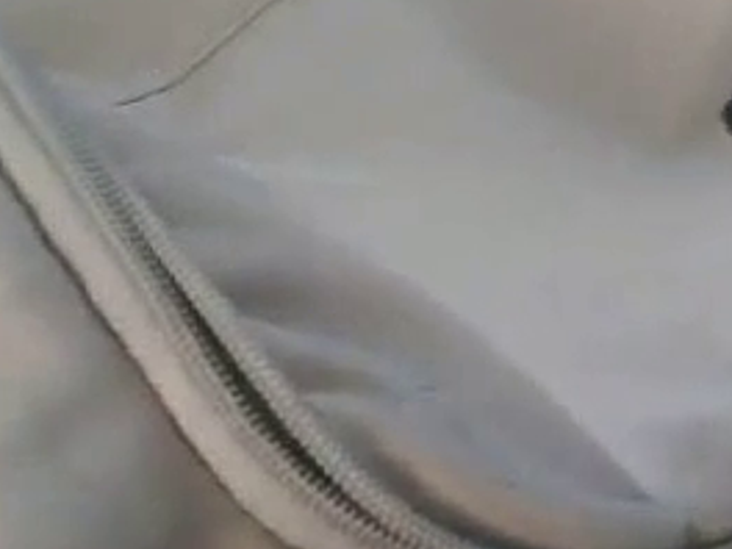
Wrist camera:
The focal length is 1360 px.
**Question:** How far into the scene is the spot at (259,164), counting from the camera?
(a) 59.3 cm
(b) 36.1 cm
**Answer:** (b)

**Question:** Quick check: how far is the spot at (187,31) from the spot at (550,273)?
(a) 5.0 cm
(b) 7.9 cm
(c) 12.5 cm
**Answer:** (c)

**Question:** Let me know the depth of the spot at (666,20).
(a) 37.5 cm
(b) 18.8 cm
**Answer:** (a)

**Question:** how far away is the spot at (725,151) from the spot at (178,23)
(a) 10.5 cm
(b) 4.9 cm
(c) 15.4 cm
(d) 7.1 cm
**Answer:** (c)

